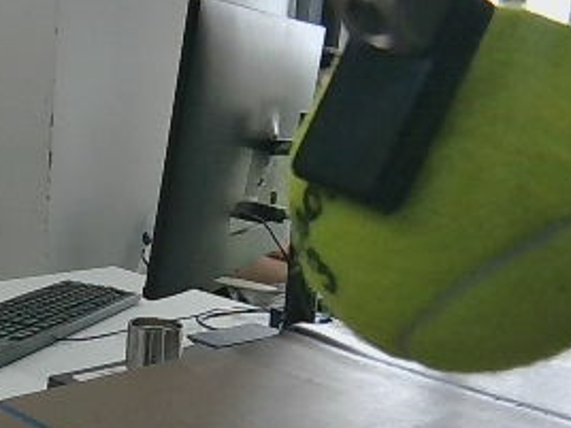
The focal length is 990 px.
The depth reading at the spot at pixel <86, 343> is 128.6 cm.
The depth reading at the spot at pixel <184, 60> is 103.8 cm.
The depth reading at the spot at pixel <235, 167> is 119.7 cm.
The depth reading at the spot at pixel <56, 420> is 77.0 cm.
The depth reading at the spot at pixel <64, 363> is 119.7 cm.
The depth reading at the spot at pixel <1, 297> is 147.4 cm.
